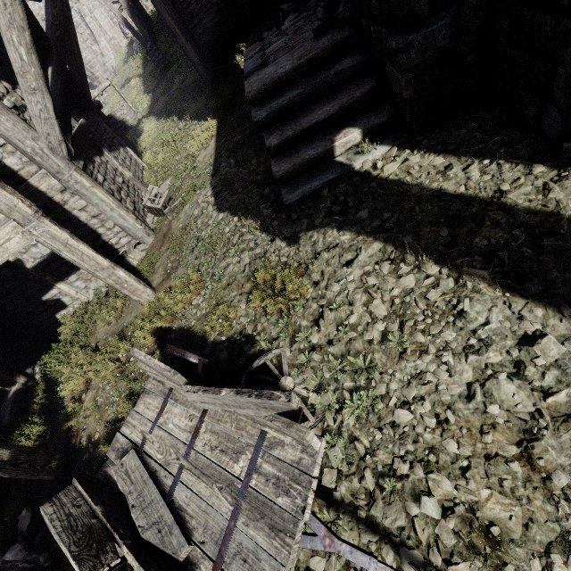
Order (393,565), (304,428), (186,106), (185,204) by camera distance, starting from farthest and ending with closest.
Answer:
1. (186,106)
2. (185,204)
3. (393,565)
4. (304,428)

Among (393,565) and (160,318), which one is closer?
(393,565)

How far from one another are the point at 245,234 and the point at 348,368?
3489 millimetres

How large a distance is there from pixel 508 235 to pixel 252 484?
3.85 meters

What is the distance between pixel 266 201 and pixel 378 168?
2337 millimetres

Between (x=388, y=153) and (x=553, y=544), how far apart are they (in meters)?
4.99

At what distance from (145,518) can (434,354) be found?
11.4 ft

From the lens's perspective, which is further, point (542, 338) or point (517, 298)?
point (517, 298)

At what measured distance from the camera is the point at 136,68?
1991 cm

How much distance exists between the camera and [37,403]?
6914 millimetres

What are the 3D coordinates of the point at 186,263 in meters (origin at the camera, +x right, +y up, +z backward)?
(-2.28, 0.50, -6.54)

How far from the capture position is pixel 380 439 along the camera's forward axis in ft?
9.96

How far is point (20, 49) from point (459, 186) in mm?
7712

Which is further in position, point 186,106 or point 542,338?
point 186,106

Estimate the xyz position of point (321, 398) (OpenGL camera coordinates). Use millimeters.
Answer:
(442, -1381, -3492)

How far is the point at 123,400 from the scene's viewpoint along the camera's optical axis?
16.2ft

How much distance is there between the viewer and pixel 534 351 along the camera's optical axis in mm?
2740

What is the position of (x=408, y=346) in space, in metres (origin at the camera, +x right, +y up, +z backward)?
(1.43, -0.71, -3.32)

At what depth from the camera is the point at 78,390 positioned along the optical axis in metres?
6.27

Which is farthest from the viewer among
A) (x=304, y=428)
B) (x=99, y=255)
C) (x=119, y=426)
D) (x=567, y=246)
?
(x=99, y=255)

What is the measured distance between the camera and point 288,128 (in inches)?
219

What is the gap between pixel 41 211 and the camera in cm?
490

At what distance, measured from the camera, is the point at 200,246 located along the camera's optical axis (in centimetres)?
655
